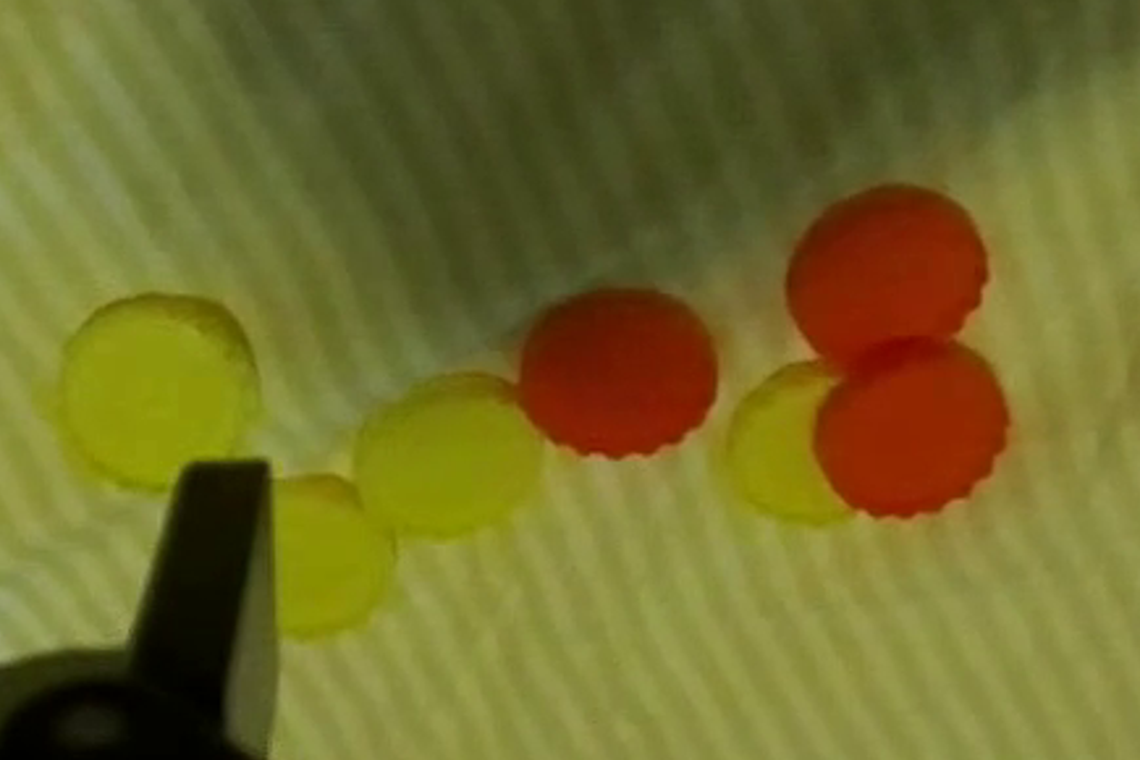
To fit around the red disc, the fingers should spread 0.031 m.
